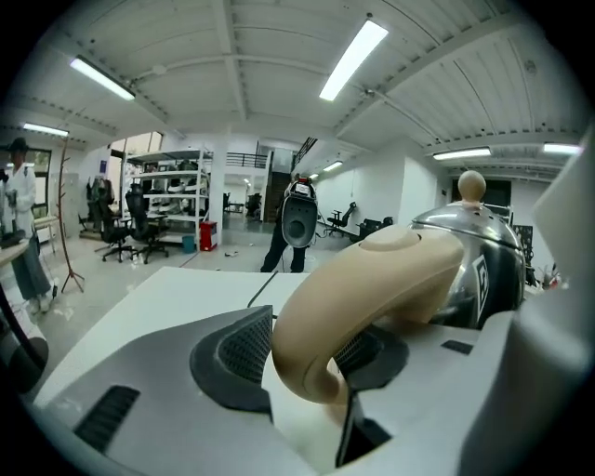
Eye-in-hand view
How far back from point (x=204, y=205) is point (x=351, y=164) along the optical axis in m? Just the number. 1.43
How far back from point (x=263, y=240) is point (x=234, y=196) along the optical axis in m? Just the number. 2.06
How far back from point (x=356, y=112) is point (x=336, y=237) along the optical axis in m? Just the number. 2.22
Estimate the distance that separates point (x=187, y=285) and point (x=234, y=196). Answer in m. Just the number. 5.81
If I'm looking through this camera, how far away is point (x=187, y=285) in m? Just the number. 0.26
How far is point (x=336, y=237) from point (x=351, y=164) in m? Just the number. 2.53
